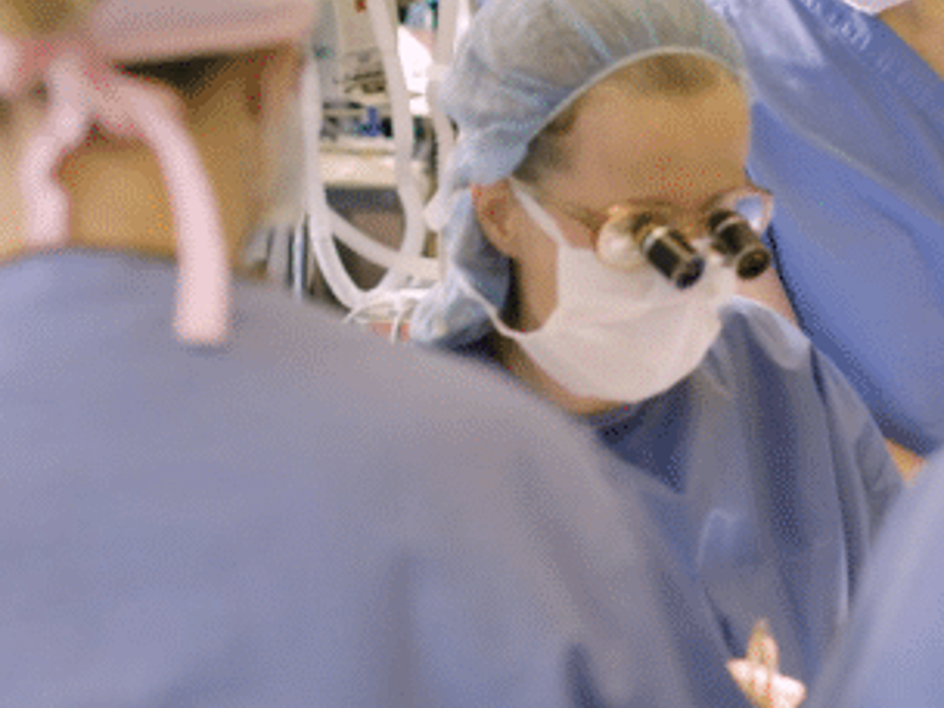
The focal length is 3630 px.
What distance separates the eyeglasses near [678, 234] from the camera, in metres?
2.18

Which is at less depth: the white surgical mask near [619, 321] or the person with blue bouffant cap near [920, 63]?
white surgical mask

